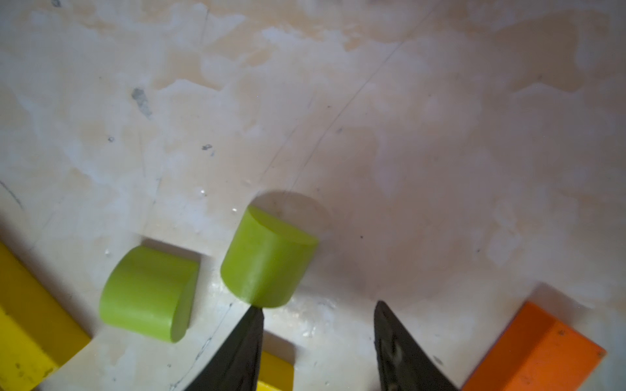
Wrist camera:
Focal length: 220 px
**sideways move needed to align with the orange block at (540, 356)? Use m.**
0.103 meters right.

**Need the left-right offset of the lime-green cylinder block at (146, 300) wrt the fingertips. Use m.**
0.068 meters left.

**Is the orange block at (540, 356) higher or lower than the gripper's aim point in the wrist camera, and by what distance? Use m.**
0.019 meters down.

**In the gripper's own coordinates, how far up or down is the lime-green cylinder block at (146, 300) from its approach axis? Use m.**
0.011 meters up.

